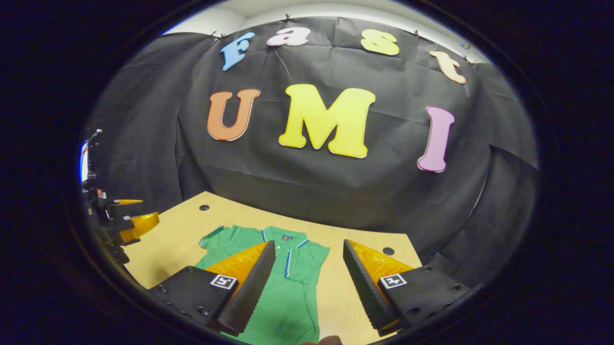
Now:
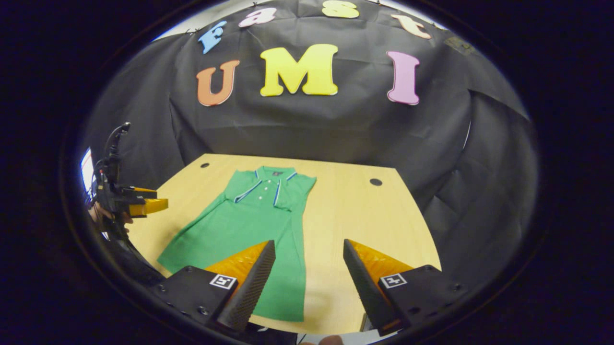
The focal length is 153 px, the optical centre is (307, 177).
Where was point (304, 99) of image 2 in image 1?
[328, 159]
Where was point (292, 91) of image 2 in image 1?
[316, 146]
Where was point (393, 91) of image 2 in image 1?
[423, 158]
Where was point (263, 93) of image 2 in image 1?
[281, 141]
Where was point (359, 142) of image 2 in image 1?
[377, 210]
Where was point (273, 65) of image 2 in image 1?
[298, 108]
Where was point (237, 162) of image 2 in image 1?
[241, 213]
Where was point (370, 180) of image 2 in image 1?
[383, 249]
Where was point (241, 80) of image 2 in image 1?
[258, 118]
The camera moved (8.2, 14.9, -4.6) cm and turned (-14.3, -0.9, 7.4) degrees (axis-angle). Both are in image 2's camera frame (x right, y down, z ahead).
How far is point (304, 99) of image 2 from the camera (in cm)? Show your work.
Match in image 1: (328, 159)
Lens distortion: too large to triangulate
Depth ≈ 59.0 cm
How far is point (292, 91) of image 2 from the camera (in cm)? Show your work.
Match in image 1: (316, 146)
Lens distortion: too large to triangulate
Depth ≈ 57.5 cm
